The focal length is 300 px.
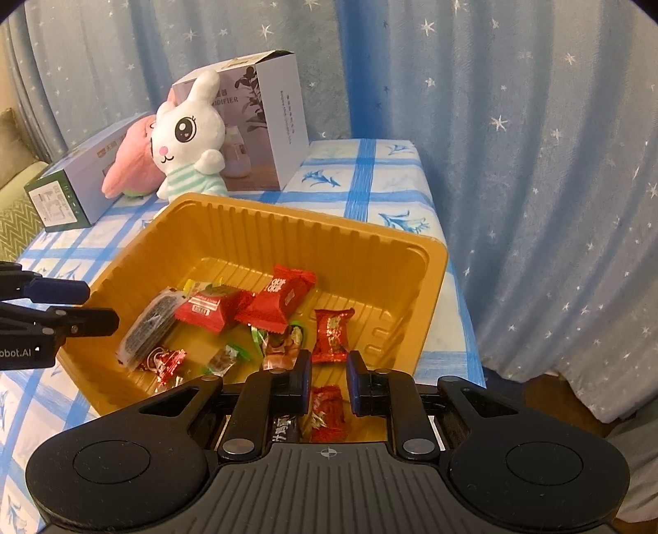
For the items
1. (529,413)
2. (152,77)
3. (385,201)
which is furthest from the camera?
(152,77)

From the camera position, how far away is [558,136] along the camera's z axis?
33.3cm

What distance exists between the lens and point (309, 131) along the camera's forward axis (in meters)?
0.530

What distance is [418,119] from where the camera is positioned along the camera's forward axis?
0.477 m

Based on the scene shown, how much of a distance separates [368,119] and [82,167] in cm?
53.5

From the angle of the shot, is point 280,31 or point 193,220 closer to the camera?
point 193,220

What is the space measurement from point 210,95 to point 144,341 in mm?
282

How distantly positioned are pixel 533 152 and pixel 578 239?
0.238 meters

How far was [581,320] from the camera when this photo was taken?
60.9cm

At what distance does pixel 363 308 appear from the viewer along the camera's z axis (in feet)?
0.840

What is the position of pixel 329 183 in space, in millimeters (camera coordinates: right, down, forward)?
(2, -139, 410)

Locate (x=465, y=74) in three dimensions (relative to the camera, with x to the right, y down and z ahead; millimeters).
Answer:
(209, -320, 356)

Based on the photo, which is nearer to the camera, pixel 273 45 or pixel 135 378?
pixel 135 378

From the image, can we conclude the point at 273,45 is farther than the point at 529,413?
Yes

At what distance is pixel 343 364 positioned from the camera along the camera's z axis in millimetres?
225

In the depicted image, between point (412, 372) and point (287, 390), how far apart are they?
8.4cm

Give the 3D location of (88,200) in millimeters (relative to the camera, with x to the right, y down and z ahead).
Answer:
(-429, -151, 412)

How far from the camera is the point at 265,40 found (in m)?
0.394

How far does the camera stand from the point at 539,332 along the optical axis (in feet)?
2.295

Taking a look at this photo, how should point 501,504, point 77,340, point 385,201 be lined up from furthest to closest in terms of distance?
point 385,201, point 77,340, point 501,504

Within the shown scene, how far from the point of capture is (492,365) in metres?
0.888

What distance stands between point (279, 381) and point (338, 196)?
324mm

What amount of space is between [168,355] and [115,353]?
0.075m
